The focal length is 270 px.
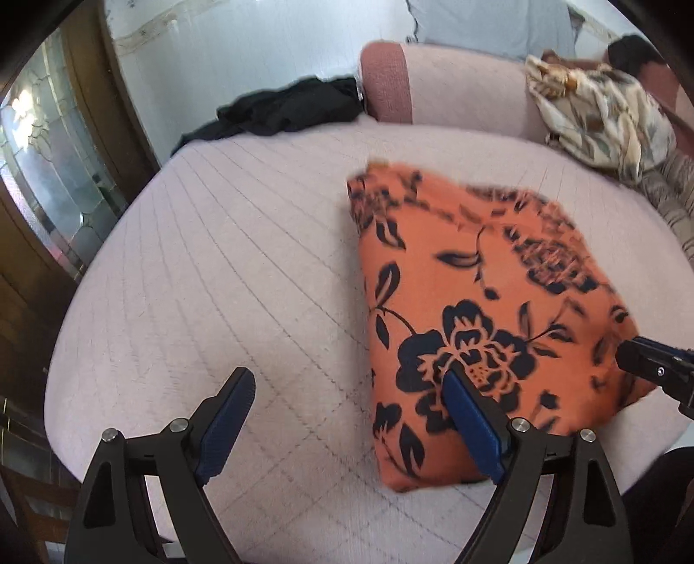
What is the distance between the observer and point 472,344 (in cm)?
12.9

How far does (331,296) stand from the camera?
222mm

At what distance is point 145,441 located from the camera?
0.193 feet

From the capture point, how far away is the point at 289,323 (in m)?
0.210

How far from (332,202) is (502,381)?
0.870ft

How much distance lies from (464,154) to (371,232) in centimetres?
34.4

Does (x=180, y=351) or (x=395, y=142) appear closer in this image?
(x=180, y=351)

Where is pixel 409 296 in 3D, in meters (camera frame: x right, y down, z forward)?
(0.034, -0.001, 0.144)

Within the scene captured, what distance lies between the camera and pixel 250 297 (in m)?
0.229

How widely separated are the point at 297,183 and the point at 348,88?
330mm

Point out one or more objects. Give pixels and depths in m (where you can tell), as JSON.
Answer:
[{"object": "pale pink quilted bed", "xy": [217, 260], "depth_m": 0.265}, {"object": "crumpled black garment", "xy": [295, 109], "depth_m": 0.424}, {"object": "cream leaf-patterned cloth", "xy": [603, 117]}, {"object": "pink bolster", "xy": [456, 87], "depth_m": 0.429}]

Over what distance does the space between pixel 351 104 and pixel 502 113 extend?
37.1cm

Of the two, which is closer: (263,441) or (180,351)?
(263,441)

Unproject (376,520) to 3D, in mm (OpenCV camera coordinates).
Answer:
(19, 137, 123)

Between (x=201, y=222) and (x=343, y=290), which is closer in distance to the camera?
(x=343, y=290)

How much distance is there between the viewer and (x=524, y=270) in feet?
0.531

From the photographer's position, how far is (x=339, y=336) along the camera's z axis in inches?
7.87

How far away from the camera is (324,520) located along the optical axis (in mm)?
124
